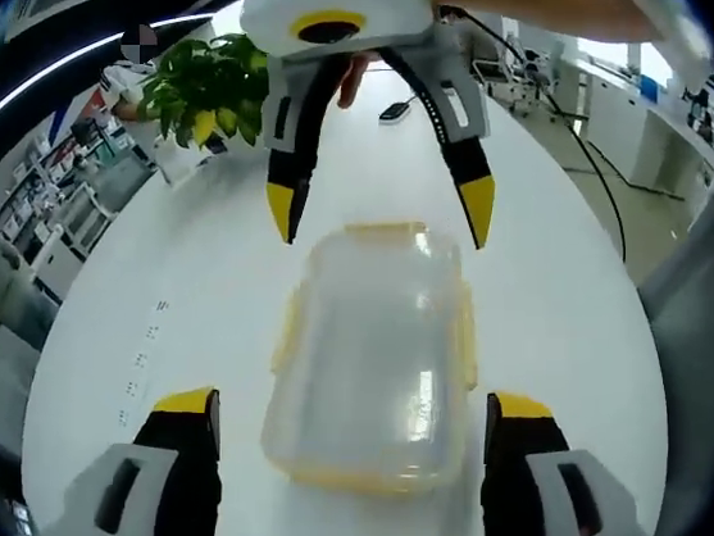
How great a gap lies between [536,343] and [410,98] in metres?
0.68

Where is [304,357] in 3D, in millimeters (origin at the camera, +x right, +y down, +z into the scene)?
(-46, 78, 226)

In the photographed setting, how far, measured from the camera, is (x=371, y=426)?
178mm

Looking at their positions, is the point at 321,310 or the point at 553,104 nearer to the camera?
the point at 321,310

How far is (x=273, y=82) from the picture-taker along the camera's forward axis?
4.86 inches

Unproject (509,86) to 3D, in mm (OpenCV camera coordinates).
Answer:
(1788, -2117, 2264)

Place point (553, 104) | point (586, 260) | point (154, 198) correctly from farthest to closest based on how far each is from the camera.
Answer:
point (553, 104), point (154, 198), point (586, 260)

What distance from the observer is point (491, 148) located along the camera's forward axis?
39.2 centimetres

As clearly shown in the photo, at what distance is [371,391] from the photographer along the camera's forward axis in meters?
0.20

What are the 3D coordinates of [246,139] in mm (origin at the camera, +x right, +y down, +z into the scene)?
(-190, -223, 404)

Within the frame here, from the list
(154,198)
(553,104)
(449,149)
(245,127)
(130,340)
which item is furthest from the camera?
(553,104)

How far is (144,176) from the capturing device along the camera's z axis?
6.184ft

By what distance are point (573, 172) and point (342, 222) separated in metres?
2.17

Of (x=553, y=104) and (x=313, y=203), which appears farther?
(x=553, y=104)

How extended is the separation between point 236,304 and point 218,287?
46 millimetres

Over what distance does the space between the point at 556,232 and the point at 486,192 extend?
0.676 feet

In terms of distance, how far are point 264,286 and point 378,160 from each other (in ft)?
0.89

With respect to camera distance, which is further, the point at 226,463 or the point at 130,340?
the point at 130,340

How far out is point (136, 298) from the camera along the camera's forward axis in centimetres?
33.2

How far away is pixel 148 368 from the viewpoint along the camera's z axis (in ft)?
0.80

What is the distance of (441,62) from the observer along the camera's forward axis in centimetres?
9.9

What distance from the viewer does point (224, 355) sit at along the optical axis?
240 millimetres

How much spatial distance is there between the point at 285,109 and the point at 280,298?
19.1 centimetres
